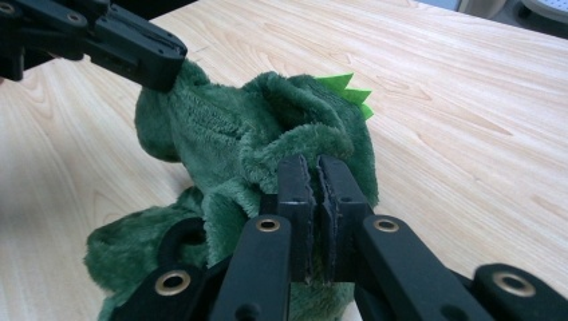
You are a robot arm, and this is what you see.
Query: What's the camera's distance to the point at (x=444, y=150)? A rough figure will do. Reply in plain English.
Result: Looks like 9 inches.
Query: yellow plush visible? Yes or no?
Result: No.
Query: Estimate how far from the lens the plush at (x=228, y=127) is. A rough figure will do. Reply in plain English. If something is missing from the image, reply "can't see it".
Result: 5 inches.
